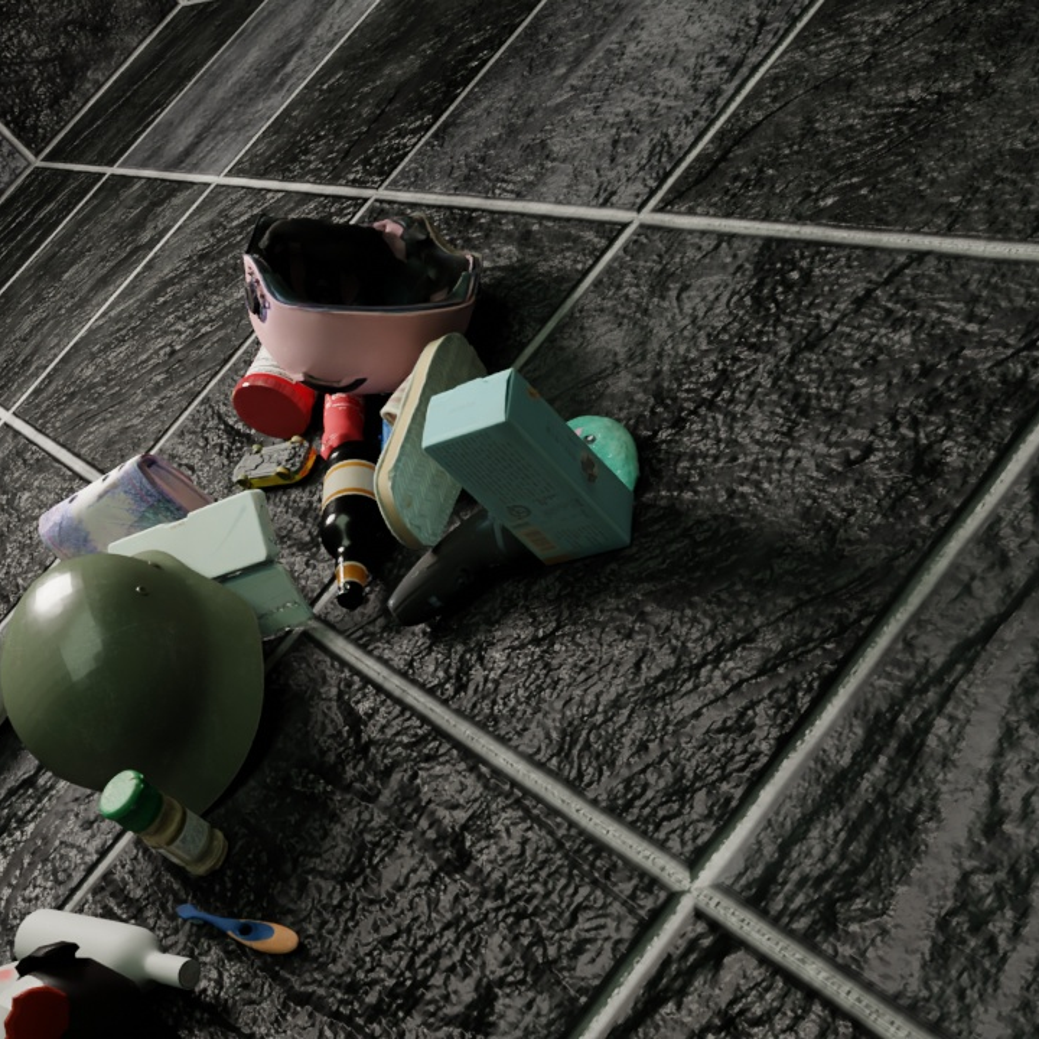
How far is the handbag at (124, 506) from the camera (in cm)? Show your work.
Edge pixels: (46, 547), (186, 474)
Physical size ~ 16.6 cm
Size in pixels = sqrt((186 - 46)**2 + (547 - 474)**2) = 158 px
Focal length ~ 1320 px
Distance from the camera = focal length * physical size / size in pixels = 1320 * 16.6 / 158 = 138.7 cm
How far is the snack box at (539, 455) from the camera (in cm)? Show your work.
Edge pixels: (446, 390), (619, 549)
Physical size ~ 17.3 cm
Size in pixels = sqrt((619 - 446)**2 + (549 - 390)**2) = 235 px
Distance from the camera = focal length * physical size / size in pixels = 1320 * 17.3 / 235 = 97.2 cm
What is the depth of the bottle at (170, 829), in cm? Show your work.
Edge pixels: (106, 784), (222, 862)
Physical size ~ 10.9 cm
Size in pixels = sqrt((222 - 106)**2 + (862 - 784)**2) = 140 px
Distance from the camera = focal length * physical size / size in pixels = 1320 * 10.9 / 140 = 102.8 cm
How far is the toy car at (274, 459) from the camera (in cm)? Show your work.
Edge pixels: (232, 472), (317, 457)
Physical size ~ 8.9 cm
Size in pixels = sqrt((317 - 232)**2 + (472 - 457)**2) = 86 px
Distance from the camera = focal length * physical size / size in pixels = 1320 * 8.9 / 86 = 136.6 cm
